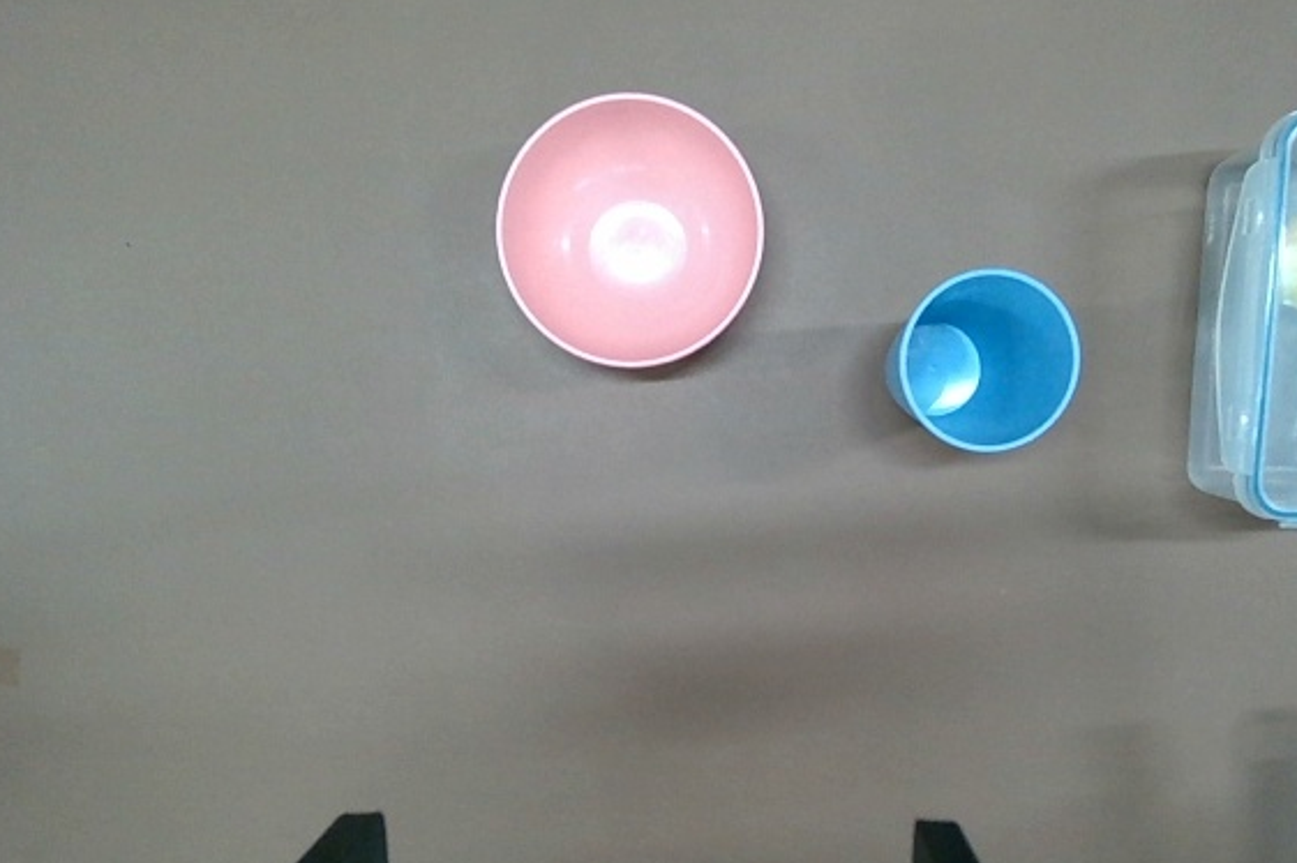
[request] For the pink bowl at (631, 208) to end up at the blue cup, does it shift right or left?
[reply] right
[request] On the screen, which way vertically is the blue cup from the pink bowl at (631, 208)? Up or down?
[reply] down
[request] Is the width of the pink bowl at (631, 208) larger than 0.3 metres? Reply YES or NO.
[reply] NO
